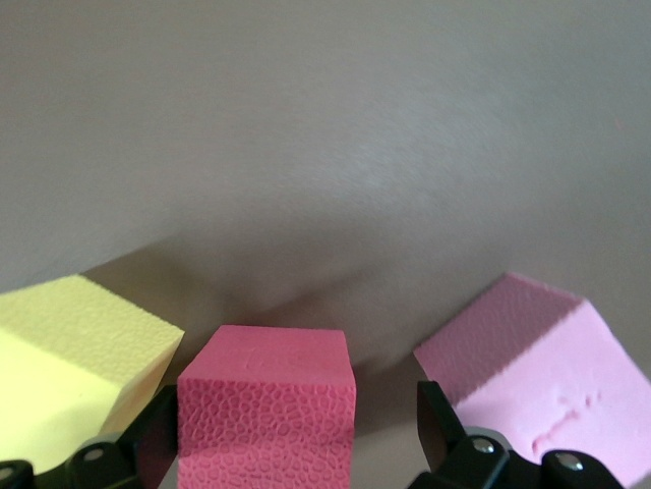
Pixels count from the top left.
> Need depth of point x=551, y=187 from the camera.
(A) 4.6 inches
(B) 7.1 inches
(B) 7.1 inches
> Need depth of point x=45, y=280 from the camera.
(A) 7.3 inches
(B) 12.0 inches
(A) 7.3 inches
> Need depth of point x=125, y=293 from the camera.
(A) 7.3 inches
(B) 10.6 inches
(A) 7.3 inches
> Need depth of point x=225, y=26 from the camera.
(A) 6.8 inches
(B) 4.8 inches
(A) 6.8 inches
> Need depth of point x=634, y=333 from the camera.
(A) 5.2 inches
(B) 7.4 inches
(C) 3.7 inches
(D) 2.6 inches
(B) 7.4 inches
